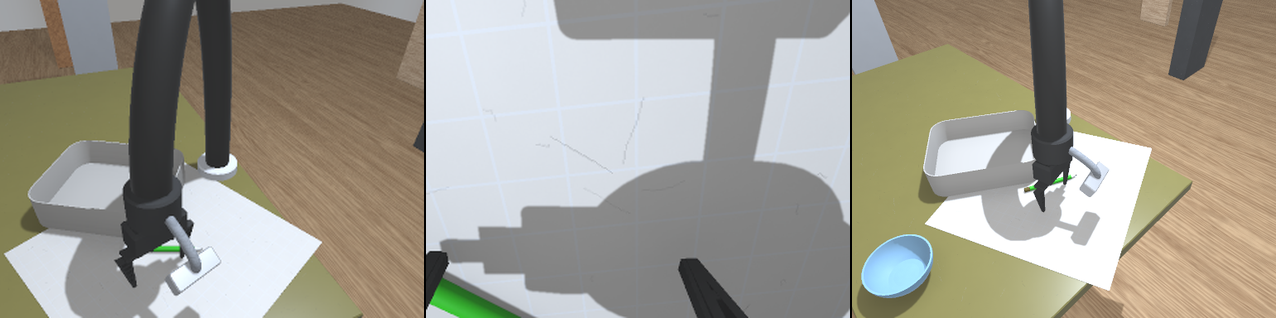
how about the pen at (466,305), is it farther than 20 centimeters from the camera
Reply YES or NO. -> NO
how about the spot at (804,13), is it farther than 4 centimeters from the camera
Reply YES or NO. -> YES
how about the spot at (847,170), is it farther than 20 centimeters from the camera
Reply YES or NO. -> NO
